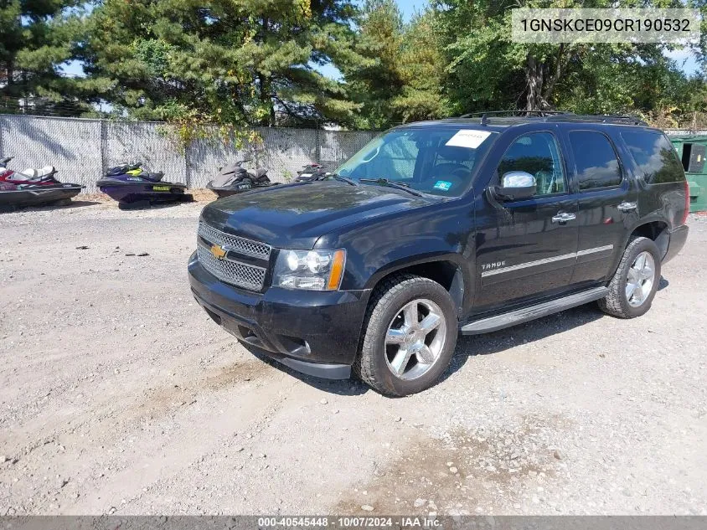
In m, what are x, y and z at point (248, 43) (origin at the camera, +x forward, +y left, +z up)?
(16.69, 3.18, 6.69)

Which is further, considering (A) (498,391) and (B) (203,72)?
(B) (203,72)

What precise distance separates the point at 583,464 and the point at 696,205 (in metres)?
13.4

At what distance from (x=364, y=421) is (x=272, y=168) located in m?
16.0

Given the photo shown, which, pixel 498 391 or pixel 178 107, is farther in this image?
pixel 178 107

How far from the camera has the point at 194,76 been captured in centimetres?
1655

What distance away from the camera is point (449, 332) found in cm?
403

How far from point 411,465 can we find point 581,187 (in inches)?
118

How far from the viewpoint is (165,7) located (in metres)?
16.9

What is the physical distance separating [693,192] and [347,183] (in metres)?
12.5

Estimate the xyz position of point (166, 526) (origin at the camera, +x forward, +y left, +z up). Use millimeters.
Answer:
(2641, 896, -1251)

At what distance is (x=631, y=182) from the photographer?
5.34 metres

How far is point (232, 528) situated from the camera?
2637 millimetres

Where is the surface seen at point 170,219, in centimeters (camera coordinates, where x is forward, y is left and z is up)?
(1138, 377, 93)

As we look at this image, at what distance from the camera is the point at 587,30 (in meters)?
16.7

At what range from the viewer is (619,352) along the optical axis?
490 cm

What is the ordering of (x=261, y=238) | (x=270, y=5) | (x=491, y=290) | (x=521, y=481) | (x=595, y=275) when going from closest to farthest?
1. (x=521, y=481)
2. (x=261, y=238)
3. (x=491, y=290)
4. (x=595, y=275)
5. (x=270, y=5)

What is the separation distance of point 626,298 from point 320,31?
1460 centimetres

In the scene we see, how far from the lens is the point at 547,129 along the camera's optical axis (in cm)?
476

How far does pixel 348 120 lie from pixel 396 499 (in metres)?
17.6

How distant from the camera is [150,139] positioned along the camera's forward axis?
53.7 ft

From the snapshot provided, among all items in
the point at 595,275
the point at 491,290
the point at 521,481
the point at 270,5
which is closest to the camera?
the point at 521,481
